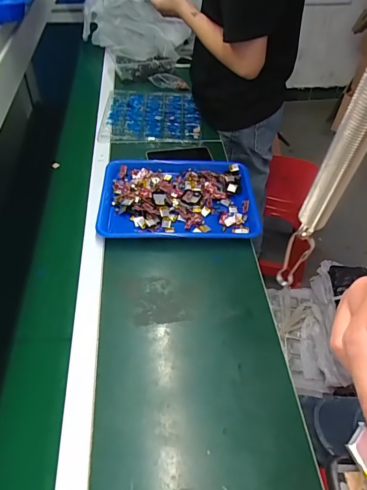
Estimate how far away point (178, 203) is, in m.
0.814
